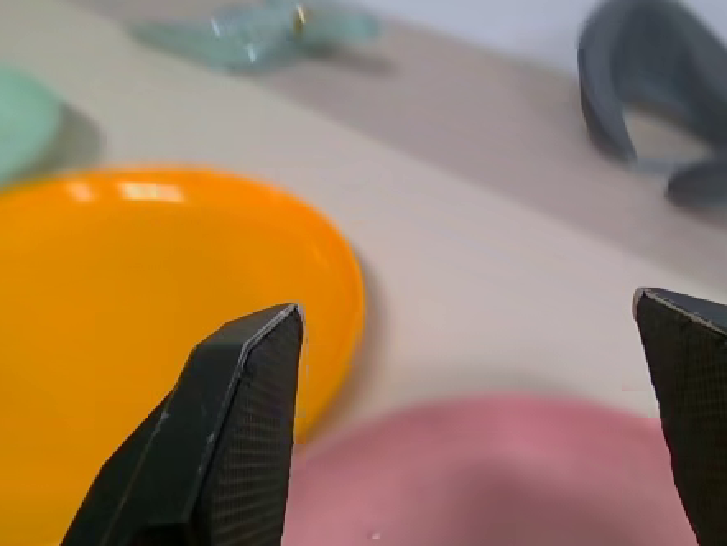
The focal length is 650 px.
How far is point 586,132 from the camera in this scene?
405 millimetres

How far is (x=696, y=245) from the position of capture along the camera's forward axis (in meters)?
0.312

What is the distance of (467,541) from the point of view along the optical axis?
184mm

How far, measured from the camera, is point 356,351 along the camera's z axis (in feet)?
0.810

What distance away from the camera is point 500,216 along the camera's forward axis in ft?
1.084

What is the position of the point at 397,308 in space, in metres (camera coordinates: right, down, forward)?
(0.014, 0.015, 0.268)

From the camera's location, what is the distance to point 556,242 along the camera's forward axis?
312 millimetres

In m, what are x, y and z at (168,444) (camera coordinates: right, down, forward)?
(-0.019, 0.017, 0.066)

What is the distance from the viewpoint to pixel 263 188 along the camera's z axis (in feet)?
1.022

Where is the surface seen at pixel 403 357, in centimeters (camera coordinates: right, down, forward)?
(1.6, 3.2, 24.4)

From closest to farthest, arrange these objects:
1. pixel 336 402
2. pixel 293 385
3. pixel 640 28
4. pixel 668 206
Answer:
pixel 293 385, pixel 336 402, pixel 668 206, pixel 640 28

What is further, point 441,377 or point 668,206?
point 668,206

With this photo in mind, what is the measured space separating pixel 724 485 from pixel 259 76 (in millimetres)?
447

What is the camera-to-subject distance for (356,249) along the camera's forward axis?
0.303 metres

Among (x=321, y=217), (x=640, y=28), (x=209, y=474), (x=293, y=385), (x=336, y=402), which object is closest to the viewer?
(x=209, y=474)

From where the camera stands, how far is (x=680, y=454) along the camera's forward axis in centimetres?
8.4

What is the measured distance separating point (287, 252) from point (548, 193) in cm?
15.2

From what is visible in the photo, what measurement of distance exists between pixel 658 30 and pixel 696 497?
0.401 m

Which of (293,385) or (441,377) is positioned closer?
(293,385)

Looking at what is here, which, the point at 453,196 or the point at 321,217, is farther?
the point at 453,196

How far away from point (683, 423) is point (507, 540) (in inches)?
4.54

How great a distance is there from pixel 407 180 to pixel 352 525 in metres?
0.212

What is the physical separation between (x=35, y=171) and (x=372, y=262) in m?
0.198
